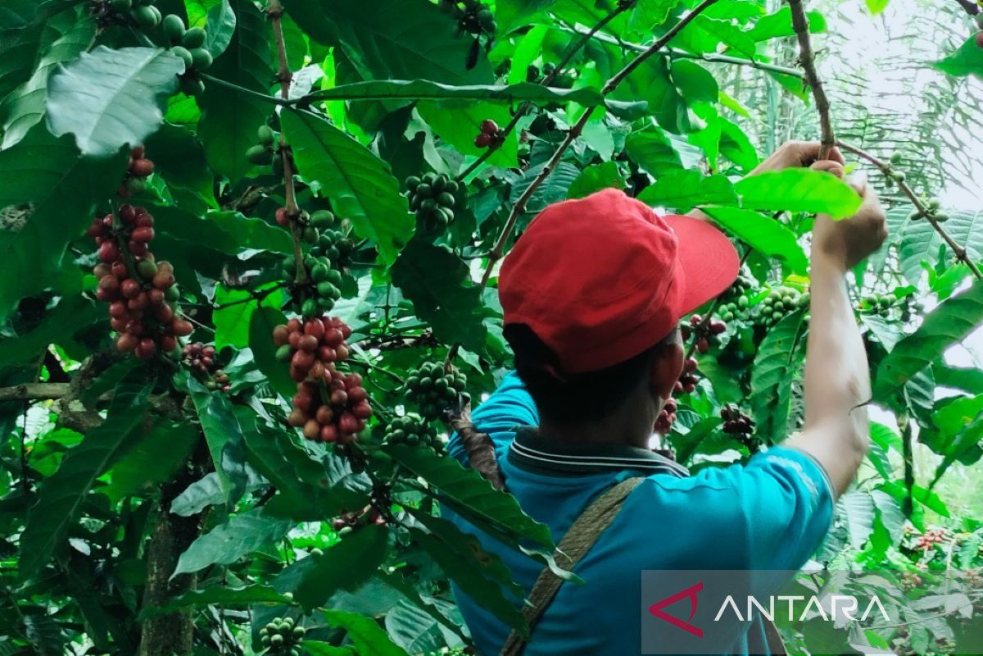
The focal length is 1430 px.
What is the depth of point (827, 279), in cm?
138.5
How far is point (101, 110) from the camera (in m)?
0.984
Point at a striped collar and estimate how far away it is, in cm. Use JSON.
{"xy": [584, 457], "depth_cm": 129.8}
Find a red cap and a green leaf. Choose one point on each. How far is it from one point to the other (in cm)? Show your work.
Red cap: pixel (610, 277), depth ≈ 130.2 cm
Green leaf: pixel (79, 477), depth ≈ 121.4 cm
Gap across the image ≈ 49.0 cm
Depth gap = 130.2 - 121.4 = 8.8 cm
Distance = sqrt(gap across the image^2 + depth gap^2) = sqrt(49.0^2 + 8.8^2) = 49.8 cm
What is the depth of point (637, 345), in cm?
131.4
